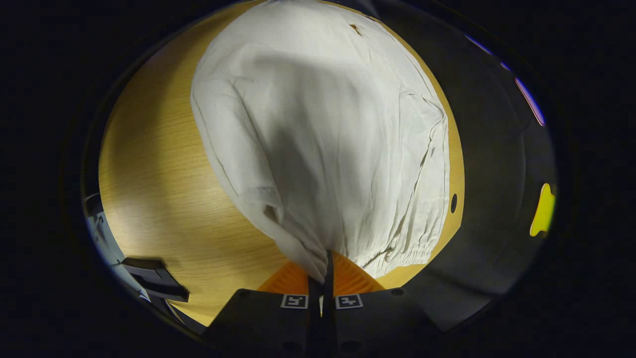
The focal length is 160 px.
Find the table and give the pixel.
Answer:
(159, 174)

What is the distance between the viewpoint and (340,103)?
0.135m

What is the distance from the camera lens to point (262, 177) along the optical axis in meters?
0.106

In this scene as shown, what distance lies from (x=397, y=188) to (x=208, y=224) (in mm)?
198

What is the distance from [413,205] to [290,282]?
0.626 ft

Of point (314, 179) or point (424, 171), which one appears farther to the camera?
point (424, 171)

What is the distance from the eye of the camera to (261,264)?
0.387 feet

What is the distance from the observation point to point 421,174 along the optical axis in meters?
0.199

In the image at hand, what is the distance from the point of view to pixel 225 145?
95 mm

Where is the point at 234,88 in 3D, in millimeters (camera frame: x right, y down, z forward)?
(-68, -87, 94)

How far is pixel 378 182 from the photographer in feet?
0.524

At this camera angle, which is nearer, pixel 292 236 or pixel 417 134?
pixel 292 236

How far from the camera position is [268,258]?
12.1cm

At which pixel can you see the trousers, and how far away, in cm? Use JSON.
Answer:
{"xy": [323, 139], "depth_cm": 13.1}

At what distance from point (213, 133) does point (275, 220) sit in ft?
0.284

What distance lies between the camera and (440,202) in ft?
0.768

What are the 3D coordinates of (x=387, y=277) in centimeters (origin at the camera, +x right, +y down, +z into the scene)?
(12.0, 18.4, 21.1)

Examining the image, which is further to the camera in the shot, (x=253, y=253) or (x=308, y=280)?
(x=253, y=253)

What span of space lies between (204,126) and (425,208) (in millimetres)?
299
